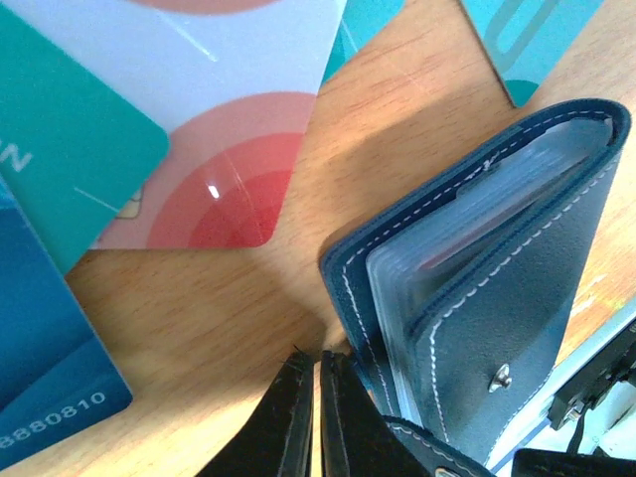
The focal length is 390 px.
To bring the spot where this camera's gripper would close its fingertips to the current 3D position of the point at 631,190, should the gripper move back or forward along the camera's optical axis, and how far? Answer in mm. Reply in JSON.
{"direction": "forward", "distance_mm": 65}

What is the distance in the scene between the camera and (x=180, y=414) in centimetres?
8.2

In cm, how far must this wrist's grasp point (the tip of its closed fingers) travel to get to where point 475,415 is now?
4.6

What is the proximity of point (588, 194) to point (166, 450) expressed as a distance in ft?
0.340

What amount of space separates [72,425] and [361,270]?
0.058 m

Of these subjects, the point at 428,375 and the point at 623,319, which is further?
the point at 623,319

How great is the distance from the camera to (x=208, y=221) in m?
0.060

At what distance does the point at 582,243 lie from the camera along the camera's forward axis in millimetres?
91

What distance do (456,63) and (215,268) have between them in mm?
59

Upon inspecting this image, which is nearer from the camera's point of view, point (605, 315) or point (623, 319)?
point (605, 315)

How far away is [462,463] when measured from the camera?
0.084 meters

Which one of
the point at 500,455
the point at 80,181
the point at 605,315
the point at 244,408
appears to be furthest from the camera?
the point at 500,455

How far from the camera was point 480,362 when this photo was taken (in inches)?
3.32

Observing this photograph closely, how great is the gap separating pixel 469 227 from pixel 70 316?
0.224 ft

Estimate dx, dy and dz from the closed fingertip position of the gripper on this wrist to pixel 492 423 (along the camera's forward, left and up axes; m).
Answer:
(0.024, -0.054, -0.025)

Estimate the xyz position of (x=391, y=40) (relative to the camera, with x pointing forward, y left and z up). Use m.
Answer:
(0.063, -0.012, 0.032)

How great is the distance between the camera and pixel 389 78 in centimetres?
6.6

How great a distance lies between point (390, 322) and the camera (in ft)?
0.269

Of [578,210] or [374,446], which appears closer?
[374,446]

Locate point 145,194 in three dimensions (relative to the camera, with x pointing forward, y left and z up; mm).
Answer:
(53, 23, 6)

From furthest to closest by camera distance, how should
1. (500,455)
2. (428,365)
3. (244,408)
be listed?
(500,455) → (244,408) → (428,365)

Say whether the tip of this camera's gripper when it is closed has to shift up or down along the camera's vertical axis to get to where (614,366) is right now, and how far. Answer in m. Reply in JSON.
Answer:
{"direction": "down", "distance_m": 0.071}

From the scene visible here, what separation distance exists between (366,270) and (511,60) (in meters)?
0.053

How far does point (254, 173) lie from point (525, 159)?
0.197ft

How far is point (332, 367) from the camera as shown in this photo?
0.083 metres

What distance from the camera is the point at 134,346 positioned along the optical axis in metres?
0.067

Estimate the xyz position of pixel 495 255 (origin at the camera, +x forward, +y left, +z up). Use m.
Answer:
(0.066, -0.031, -0.003)
